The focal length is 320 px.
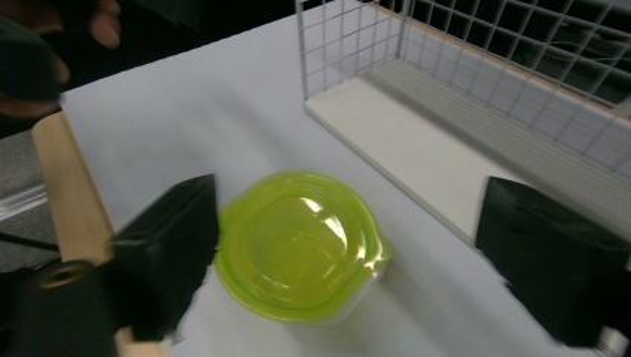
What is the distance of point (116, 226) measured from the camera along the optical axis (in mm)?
284

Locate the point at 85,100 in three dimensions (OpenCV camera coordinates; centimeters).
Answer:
(-29.3, -9.9, 41.0)

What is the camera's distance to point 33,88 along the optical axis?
10.7 cm

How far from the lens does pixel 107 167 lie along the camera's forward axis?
1.091ft

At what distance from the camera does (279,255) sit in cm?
21.1

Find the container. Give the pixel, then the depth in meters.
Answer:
[298, 243], 0.217 meters

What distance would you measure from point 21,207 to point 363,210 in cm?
133.5

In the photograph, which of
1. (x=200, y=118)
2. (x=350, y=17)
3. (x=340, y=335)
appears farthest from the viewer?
(x=350, y=17)

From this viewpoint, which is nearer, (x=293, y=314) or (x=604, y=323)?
(x=604, y=323)

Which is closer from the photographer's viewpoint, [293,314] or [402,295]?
[293,314]

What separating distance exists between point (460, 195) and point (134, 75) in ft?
1.445

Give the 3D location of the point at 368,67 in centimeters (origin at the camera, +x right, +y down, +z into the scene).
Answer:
(7.2, -15.0, 43.8)

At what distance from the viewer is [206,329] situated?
0.228m

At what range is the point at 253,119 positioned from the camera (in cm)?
37.7

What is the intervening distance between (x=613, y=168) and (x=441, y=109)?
0.166m

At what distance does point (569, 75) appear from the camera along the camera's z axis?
145.4 centimetres

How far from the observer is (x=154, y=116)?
0.385 meters

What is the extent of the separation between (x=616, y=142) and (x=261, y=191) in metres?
0.361
